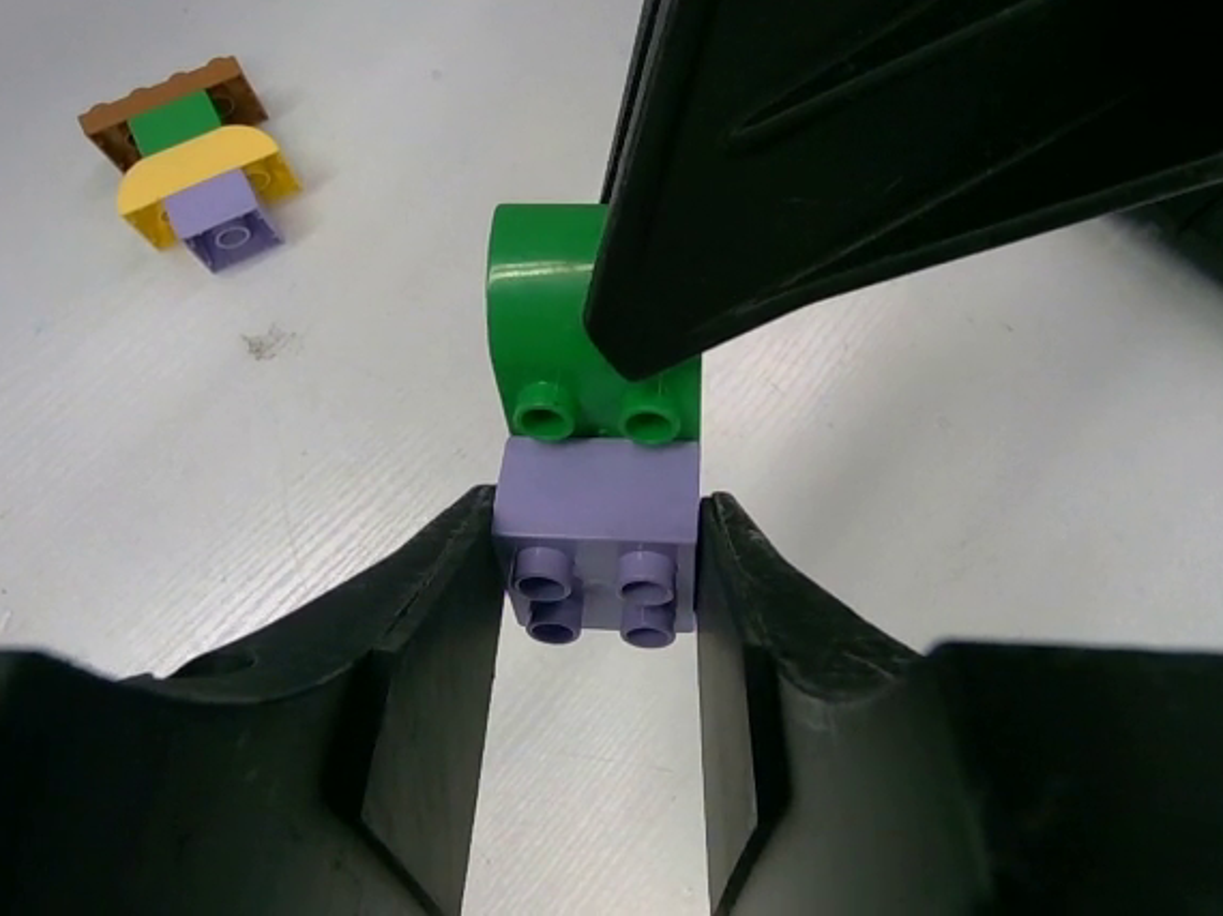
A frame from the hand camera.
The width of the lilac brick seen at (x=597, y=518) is 1.2 inches.
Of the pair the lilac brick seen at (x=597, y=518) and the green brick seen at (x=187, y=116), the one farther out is the green brick.
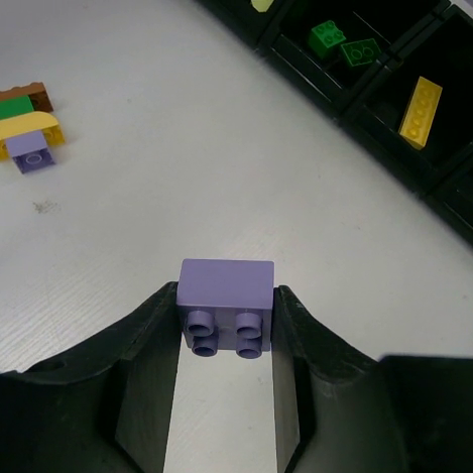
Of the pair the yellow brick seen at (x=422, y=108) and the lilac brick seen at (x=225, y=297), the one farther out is the yellow brick.
